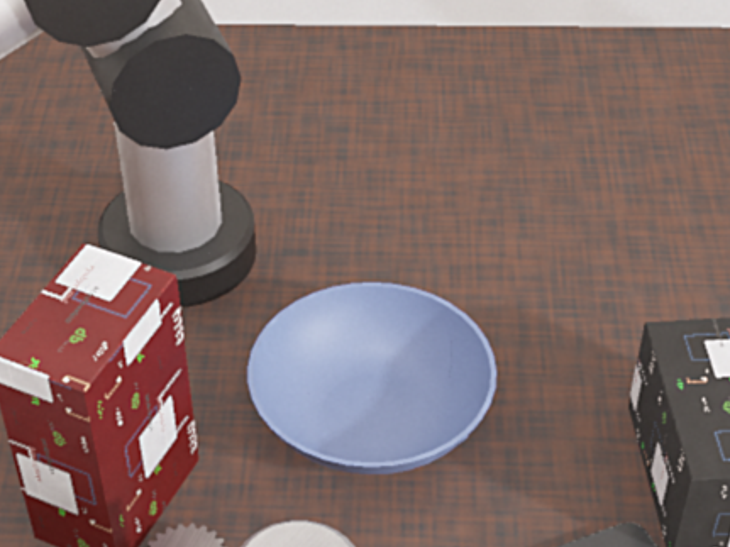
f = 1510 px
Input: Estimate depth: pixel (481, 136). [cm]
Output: 116.5
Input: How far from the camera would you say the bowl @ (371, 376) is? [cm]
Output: 98.2
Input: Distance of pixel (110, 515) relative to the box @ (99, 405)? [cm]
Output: 8.6
